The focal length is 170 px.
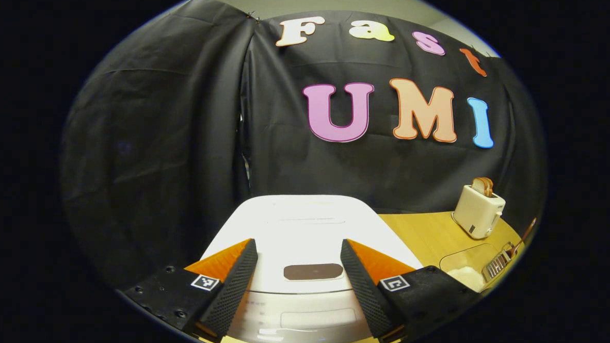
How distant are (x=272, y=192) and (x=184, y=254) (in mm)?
505

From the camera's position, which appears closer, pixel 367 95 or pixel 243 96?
pixel 367 95

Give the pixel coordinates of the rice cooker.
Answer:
(306, 243)

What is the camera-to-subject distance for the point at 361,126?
1.967 ft

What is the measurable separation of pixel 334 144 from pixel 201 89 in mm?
592

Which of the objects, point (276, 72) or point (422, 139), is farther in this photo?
point (276, 72)

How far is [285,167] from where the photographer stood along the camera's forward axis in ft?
2.264

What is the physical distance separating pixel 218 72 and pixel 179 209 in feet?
2.085

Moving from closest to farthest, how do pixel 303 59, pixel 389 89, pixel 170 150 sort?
pixel 170 150 < pixel 389 89 < pixel 303 59

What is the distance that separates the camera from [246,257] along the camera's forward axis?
111 millimetres

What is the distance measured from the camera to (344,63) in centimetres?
54.7

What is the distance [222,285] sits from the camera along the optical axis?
0.064 meters

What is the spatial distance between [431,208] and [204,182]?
0.981 m

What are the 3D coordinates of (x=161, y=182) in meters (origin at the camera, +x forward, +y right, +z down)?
(0.384, -0.464, 0.037)

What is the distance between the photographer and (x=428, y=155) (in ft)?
1.784

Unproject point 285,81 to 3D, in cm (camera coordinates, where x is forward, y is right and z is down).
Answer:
(62.3, -8.2, -44.9)

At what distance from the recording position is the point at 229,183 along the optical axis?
0.621 metres

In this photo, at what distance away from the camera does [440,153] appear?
0.521 m
